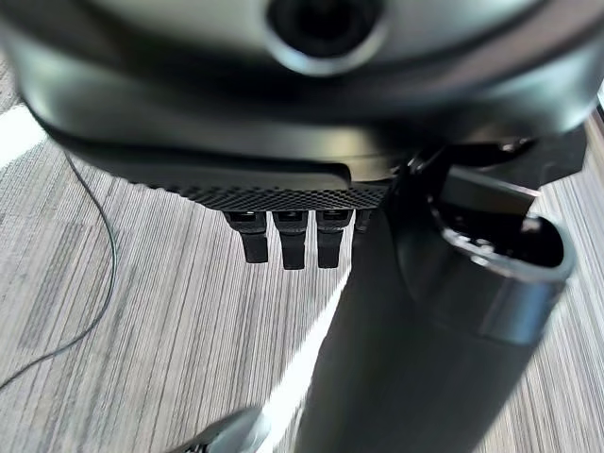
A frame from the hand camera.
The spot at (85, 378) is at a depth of 463mm.
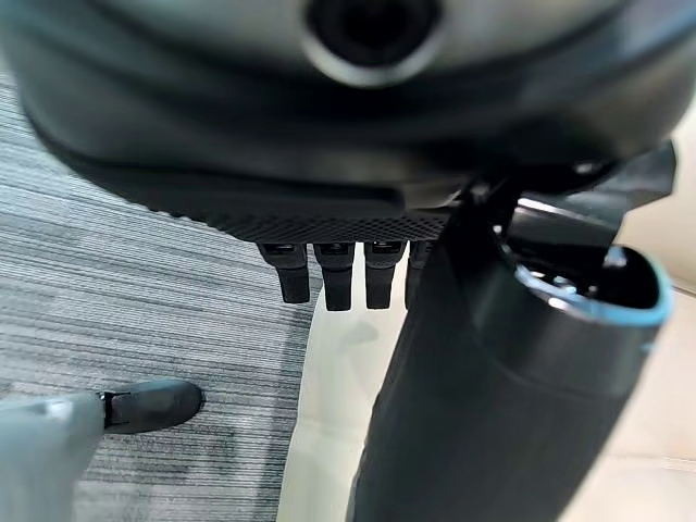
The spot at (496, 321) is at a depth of 66mm.
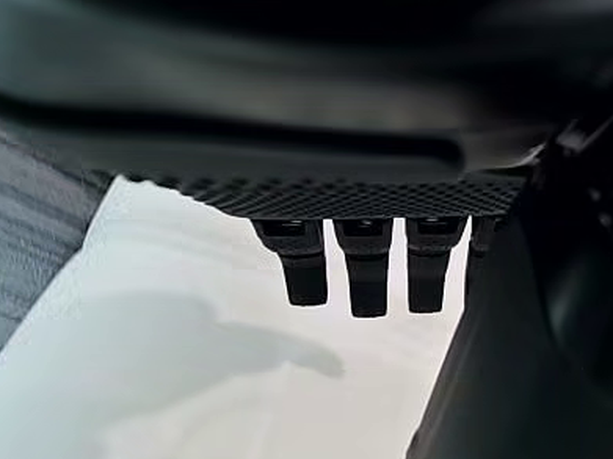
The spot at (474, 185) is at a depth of 83mm.
